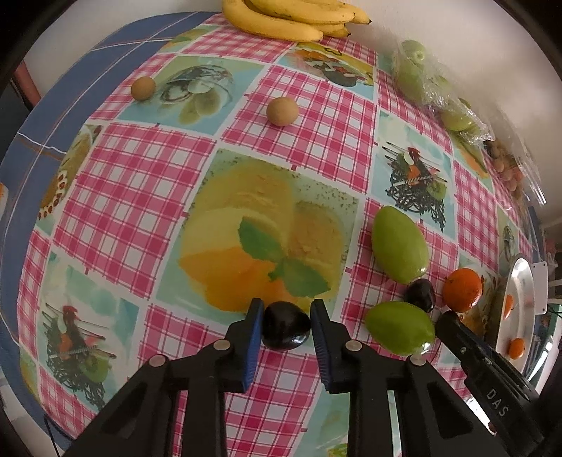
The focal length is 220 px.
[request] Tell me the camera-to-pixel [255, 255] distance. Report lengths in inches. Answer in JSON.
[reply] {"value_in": 5.4}
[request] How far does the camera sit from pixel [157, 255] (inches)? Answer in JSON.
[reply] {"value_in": 4.9}
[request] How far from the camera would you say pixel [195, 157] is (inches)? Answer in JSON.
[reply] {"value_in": 5.5}
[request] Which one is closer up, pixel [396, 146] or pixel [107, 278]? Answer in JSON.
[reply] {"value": "pixel [107, 278]"}
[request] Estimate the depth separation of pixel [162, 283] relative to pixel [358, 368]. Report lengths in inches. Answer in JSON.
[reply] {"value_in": 2.3}
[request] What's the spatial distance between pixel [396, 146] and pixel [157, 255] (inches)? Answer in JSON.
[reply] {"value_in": 9.1}
